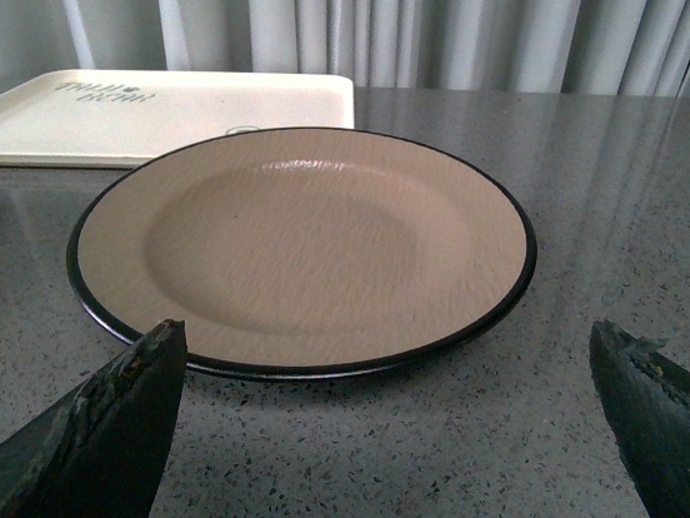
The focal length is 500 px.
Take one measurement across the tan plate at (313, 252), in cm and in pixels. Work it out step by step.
Physical span ≈ 20.7 cm
Edge pixels: (68, 253), (535, 253)
Apparent span = 535 − 68 = 467 px
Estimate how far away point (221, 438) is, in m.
0.192
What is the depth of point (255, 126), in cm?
49.9
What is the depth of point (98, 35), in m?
0.630
